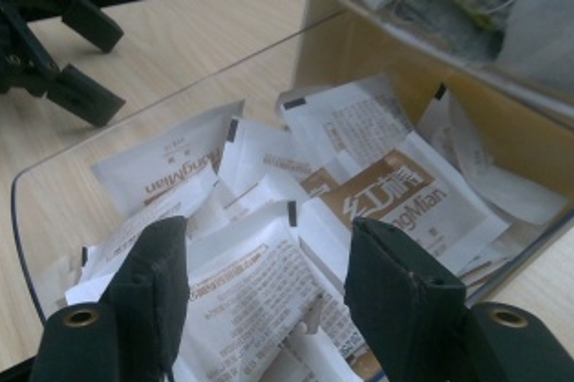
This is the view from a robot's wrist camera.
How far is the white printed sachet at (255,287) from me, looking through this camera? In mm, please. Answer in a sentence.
The camera is 121 millimetres from the white printed sachet at (255,287).
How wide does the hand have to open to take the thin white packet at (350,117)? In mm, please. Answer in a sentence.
My estimate is 45 millimetres.
